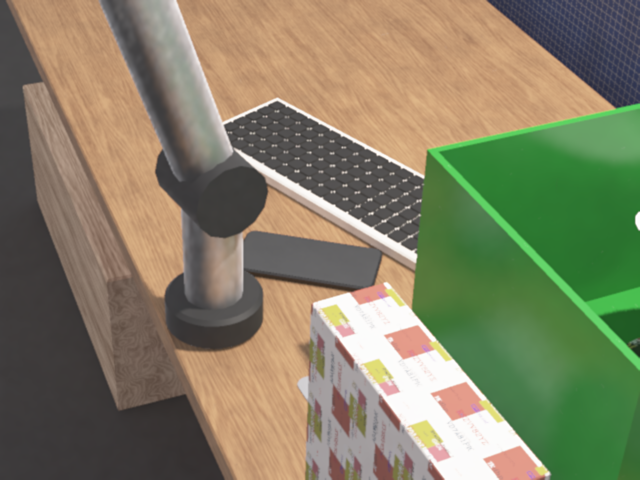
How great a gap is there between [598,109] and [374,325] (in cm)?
89.7

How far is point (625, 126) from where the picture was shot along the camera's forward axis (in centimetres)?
107.1

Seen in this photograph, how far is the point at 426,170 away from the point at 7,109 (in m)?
2.340

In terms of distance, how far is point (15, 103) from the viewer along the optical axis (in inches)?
124.77

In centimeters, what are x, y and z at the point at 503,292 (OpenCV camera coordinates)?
(14.3, 4.1, 92.9)

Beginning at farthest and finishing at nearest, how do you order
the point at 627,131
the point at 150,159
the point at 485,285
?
the point at 150,159, the point at 627,131, the point at 485,285

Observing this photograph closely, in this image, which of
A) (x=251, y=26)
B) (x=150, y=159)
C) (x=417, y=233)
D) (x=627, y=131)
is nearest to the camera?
(x=627, y=131)

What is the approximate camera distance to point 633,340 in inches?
44.94

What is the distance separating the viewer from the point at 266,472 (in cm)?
99.5

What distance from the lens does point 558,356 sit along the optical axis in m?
0.873

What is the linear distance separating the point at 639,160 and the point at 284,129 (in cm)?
46.3

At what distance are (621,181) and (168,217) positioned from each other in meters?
0.480

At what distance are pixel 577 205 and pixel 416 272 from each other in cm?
16.7

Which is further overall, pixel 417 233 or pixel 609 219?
pixel 417 233

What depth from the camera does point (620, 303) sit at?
118.7 cm

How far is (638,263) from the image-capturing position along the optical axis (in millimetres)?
1188

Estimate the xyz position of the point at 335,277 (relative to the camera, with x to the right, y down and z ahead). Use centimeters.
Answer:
(1.6, 3.8, 120.0)

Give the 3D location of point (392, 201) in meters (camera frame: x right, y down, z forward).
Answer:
(0.079, -0.042, 1.304)

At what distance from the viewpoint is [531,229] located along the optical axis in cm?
109.5

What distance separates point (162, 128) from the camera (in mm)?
986

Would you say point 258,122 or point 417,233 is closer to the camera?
point 417,233

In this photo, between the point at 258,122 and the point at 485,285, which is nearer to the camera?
the point at 485,285

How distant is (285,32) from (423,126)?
30.4 cm
